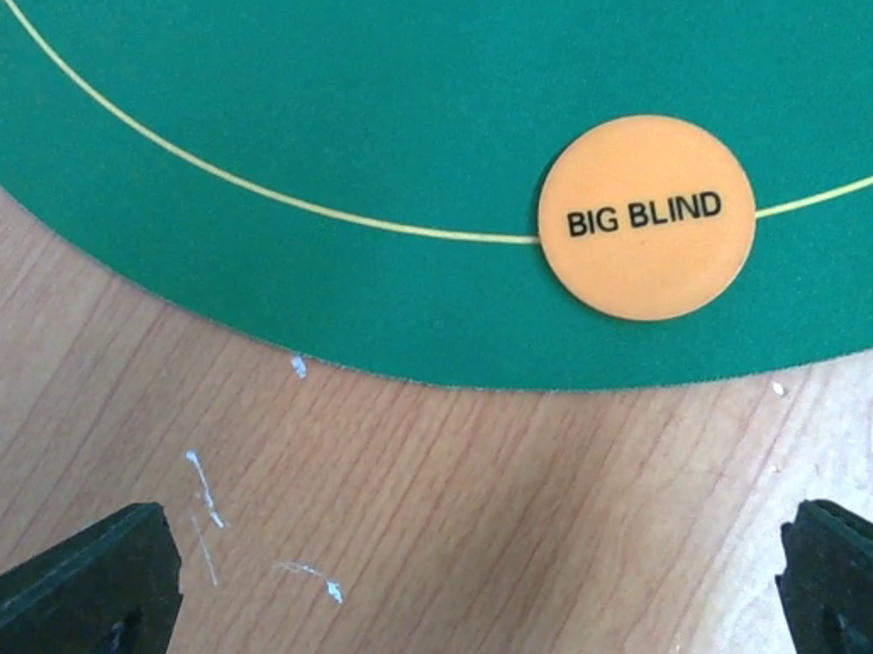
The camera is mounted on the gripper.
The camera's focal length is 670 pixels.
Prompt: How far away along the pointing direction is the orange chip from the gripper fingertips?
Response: About 7.7 centimeters.

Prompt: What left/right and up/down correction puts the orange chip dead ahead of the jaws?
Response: It needs 3.9 centimeters to the right and 2.8 centimeters up.

